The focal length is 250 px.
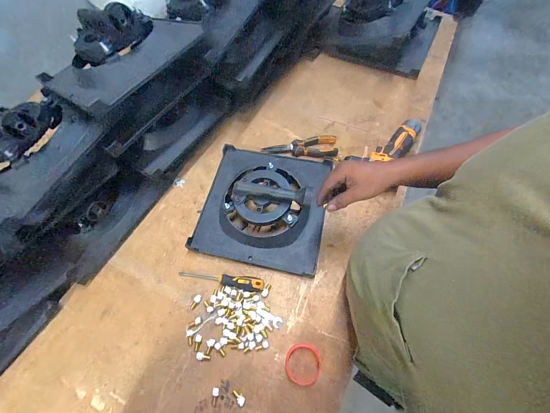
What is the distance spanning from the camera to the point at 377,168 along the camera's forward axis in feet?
1.37

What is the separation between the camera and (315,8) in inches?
29.39

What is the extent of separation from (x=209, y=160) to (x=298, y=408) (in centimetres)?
59.6

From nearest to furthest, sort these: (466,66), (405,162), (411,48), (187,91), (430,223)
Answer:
(430,223) → (405,162) → (187,91) → (411,48) → (466,66)

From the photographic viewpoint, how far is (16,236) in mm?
495

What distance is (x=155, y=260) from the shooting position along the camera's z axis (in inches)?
23.65

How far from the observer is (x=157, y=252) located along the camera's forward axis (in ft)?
2.00

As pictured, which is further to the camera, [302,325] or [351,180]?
[302,325]

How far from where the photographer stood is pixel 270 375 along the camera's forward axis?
1.602 feet

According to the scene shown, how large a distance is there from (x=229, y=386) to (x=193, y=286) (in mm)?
210

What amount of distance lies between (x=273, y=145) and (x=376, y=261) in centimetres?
49.3

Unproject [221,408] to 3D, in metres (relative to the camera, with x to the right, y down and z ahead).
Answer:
(-0.099, 0.374, 0.466)

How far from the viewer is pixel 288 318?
0.53m

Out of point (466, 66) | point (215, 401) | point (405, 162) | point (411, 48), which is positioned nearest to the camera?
point (405, 162)

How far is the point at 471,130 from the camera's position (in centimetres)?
167.5

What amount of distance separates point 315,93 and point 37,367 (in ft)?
3.18

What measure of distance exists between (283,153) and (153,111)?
0.33m

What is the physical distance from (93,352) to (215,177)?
0.46m

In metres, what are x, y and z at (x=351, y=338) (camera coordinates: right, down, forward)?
(0.154, 0.265, 0.506)

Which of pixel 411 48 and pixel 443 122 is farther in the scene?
pixel 443 122

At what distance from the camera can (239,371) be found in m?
0.49

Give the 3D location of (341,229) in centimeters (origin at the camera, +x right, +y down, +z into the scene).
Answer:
(16.1, 5.5, 60.9)
